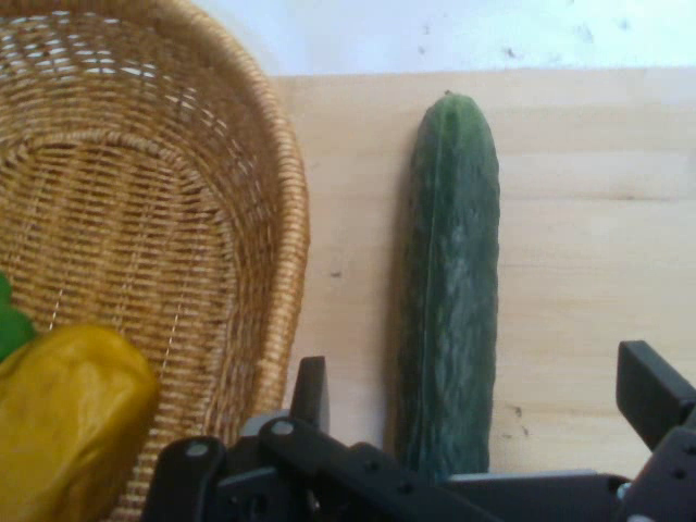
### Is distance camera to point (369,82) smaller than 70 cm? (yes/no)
Yes

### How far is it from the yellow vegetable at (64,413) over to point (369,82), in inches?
About 8 in

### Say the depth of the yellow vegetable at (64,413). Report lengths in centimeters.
About 23 cm

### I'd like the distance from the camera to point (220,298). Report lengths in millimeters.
About 294 mm

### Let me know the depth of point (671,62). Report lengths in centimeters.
About 32 cm

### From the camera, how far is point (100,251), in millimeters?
About 308 mm

